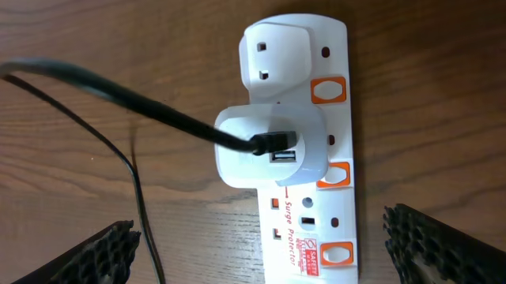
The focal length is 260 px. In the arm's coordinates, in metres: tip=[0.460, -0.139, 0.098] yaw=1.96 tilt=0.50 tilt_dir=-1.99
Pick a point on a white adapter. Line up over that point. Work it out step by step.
White adapter: at (294, 44)
Spot straight below the gripper: (296, 181)
Error right in the image ≈ -0.001 m
Error up in the image ≈ 0.091 m
Image right, in the arm's axes = (cos(yaw), sin(yaw)) = (cos(1.96), sin(1.96)) = (-0.379, 0.925)
Image up, in the arm's axes = (-sin(yaw), cos(yaw)) = (-0.925, -0.379)
Move = error right · image right + error up · image up = -0.001 · (-0.379, 0.925) + 0.091 · (-0.925, -0.379) = (-0.084, -0.035) m
Goal = tip + move = (0.460, -0.139) + (-0.084, -0.035) = (0.376, -0.174) m
Length of the move = √((-0.084)² + (-0.035)²) = 0.091 m
Lined up before moving (within 0.02 m)? 0.091 ≥ 0.02, so no
